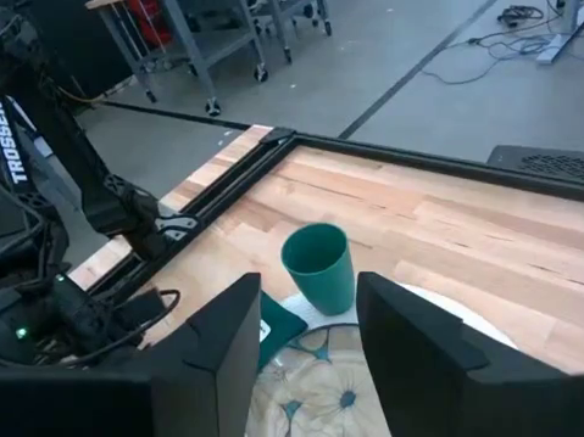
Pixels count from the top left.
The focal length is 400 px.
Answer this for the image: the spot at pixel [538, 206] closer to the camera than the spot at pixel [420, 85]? Yep.
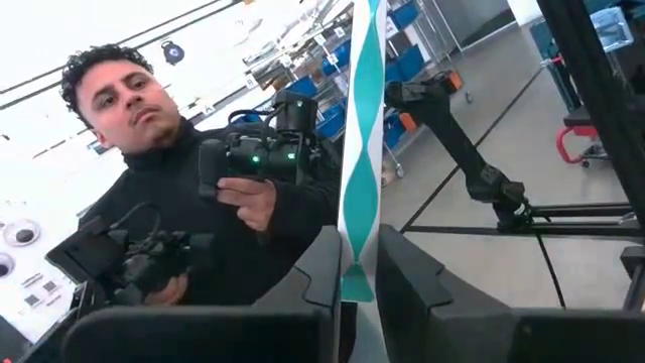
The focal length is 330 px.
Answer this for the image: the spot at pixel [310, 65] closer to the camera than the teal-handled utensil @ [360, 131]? Nope.
